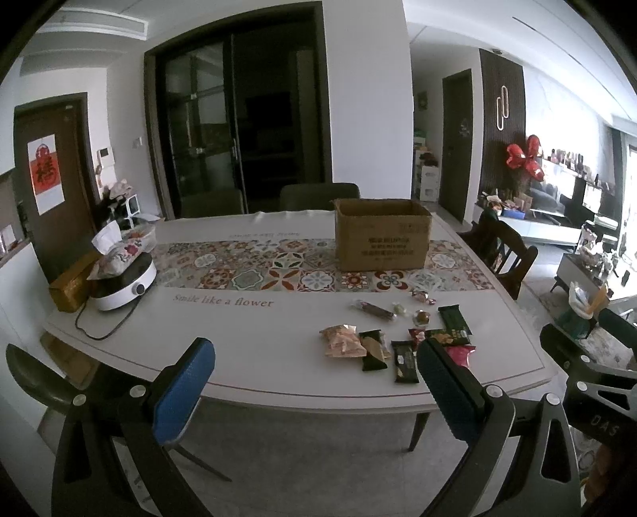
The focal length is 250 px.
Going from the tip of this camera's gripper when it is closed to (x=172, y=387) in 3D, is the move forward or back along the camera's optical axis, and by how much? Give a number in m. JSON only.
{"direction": "back", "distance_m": 0.060}

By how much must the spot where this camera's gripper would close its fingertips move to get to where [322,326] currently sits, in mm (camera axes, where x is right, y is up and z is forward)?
(13, -71, 328)

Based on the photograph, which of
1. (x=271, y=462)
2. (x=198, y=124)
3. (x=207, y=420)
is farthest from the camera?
(x=198, y=124)

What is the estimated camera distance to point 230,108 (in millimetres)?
1507

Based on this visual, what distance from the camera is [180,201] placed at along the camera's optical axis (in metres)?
1.921

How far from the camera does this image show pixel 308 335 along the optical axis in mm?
441

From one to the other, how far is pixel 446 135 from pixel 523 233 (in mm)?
1854

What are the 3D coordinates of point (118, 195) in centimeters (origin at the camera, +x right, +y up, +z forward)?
(-177.8, 68.3, 160.3)

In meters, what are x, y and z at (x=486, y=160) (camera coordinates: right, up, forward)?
(1.907, 1.232, 2.040)

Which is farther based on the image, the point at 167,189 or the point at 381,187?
the point at 167,189

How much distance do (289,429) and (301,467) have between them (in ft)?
0.623

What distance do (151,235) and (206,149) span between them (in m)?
1.272

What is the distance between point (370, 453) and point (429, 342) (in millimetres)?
1002

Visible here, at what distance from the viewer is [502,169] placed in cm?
203.6

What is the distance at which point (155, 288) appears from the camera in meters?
0.596

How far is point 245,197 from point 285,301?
5.368 feet

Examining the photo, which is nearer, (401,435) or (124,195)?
(401,435)

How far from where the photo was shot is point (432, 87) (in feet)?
9.337

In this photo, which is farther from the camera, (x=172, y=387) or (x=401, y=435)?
(x=401, y=435)

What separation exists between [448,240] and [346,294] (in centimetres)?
47.0

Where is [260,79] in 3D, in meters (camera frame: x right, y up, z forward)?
(-0.421, 1.476, 1.428)

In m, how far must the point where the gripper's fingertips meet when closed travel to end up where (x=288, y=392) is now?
0.259

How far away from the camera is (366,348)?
387 millimetres

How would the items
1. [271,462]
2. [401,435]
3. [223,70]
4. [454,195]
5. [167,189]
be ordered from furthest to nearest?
[454,195] > [167,189] > [223,70] > [401,435] > [271,462]

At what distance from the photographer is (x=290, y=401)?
32.3cm

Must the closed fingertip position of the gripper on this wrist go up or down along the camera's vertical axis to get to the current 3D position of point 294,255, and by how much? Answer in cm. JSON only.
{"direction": "up", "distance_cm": 7.7}

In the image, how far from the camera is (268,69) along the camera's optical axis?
4.547 feet
